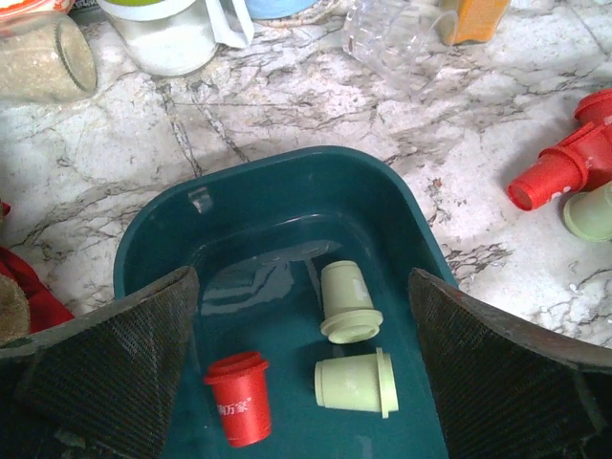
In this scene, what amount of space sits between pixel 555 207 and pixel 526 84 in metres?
0.115

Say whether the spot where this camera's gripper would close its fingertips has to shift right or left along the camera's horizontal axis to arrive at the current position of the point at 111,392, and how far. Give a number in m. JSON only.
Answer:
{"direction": "left", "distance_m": 0.040}

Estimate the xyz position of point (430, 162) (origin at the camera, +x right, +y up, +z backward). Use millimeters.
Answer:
(96, 53, -287)

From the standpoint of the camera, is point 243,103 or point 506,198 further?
point 243,103

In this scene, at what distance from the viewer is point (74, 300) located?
251 mm

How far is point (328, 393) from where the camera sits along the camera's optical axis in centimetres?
20.0

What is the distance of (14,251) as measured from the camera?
10.41 inches

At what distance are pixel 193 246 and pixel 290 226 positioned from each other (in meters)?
0.066

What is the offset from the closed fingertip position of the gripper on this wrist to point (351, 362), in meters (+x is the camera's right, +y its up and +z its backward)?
(0.031, -0.054, -0.055)

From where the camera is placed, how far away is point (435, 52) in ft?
1.076

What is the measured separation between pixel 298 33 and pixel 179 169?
0.168 m

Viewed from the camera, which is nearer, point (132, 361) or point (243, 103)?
point (132, 361)

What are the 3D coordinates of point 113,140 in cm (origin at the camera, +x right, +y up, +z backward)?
(-15.4, 7.3, -29.8)

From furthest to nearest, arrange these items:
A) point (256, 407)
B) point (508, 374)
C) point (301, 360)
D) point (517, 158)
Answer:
point (517, 158), point (301, 360), point (256, 407), point (508, 374)

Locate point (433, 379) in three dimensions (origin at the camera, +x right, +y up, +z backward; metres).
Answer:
(0.042, -0.048, -0.122)

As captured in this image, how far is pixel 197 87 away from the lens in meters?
0.317

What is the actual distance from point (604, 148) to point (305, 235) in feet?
0.708

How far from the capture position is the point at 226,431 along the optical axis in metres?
0.200

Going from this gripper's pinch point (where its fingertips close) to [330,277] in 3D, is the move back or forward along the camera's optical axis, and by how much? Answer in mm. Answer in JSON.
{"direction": "forward", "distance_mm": 72}

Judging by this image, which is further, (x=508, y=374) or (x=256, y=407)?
(x=256, y=407)

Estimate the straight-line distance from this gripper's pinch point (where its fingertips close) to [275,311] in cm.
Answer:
10.1

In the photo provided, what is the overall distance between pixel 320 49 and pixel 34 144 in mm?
251

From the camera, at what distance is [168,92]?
1.035 ft

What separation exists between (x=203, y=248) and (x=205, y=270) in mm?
15

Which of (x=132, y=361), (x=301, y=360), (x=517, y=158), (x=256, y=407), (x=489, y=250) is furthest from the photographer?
(x=517, y=158)

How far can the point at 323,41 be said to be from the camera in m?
0.334

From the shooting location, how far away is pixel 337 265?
0.734 ft
